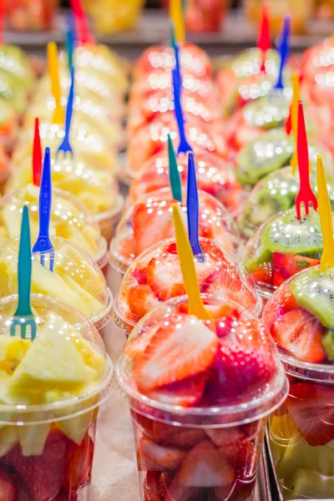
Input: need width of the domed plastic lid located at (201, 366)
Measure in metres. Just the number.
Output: 0.094
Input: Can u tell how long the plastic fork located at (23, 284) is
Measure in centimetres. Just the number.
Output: 7.8
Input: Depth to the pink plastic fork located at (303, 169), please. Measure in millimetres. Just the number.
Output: 785
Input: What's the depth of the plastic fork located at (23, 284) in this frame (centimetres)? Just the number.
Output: 65.2
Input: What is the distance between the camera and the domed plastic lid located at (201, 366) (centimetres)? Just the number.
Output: 61.6
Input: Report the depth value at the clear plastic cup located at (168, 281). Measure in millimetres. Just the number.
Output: 711
